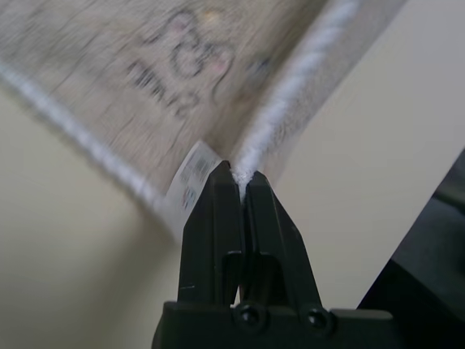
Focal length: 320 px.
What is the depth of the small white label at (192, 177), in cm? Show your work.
Actual span ≈ 3.9 cm
Edges: (173, 211), (209, 148)
Span in pixels = √((209 − 173)² + (211 − 148)²) = 73 px
Distance = focal length × actual span ÷ span in pixels = 320 × 3.9 ÷ 73 = 17.1 cm
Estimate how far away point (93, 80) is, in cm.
17.5
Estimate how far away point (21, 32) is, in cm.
17.5
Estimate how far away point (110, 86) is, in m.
0.174
